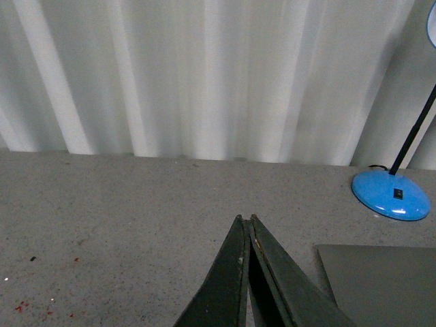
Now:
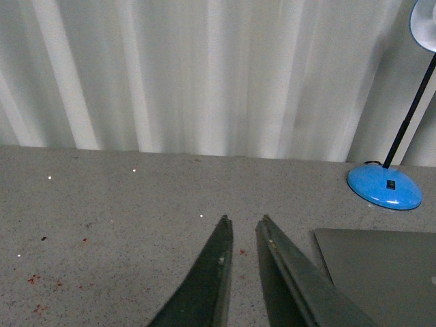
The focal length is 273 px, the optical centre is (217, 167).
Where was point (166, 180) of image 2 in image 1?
[162, 188]
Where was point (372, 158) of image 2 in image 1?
[378, 162]
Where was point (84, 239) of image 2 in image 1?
[76, 259]
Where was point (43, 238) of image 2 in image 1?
[32, 258]
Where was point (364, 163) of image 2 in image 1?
[369, 166]
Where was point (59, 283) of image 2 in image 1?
[49, 311]
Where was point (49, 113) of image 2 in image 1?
[38, 116]
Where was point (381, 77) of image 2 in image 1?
[390, 78]
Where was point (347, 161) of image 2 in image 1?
[351, 165]
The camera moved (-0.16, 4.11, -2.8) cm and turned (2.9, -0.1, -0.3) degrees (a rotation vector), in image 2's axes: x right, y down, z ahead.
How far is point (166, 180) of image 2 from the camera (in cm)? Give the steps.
Match in image 1: (162, 188)
Lens distortion: small
Corrected for the turn = (162, 188) rotated by (-2.9, 0.1, 0.3) degrees = (162, 202)
Disparity in y = 202 - 180 = 22 px
Pixels from centre = 202 - 167 = 35 px
Depth = (focal length * move down - pixels from centre * move ahead) / disparity = (273 * 4.11 - 35 * (-2.8)) / 22 = (1122.03 - (-98)) / 22 = 1220.03 / 22 = 55.5 cm
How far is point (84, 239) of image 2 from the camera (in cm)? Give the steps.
Match in image 1: (76, 259)
Lens distortion: small
Corrected for the turn = (76, 259) rotated by (-2.9, 0.1, 0.3) degrees = (73, 274)
Disparity in y = 274 - 239 = 35 px
Pixels from centre = 274 - 167 = 107 px
Depth = (focal length * move down - pixels from centre * move ahead) / disparity = (273 * 4.11 - 107 * (-2.8)) / 35 = (1122.03 - (-299.6)) / 35 = 1421.63 / 35 = 40.6 cm
